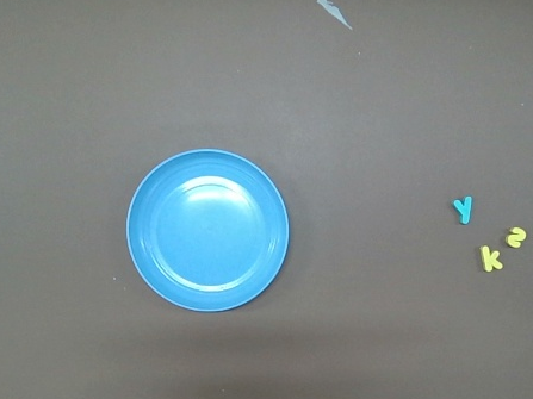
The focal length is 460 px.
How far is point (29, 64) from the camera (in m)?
0.564
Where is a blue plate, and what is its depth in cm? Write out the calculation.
Position in the image: (208, 220)
Edge pixels: (207, 149), (207, 311)
Apparent size = 311 - 149 = 162 px
True size ~ 19.9 cm
Distance = focal length * true size / apparent size = 460 * 19.9 / 162 = 56.5 cm
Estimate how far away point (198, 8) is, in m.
0.559
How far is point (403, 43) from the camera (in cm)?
56.4
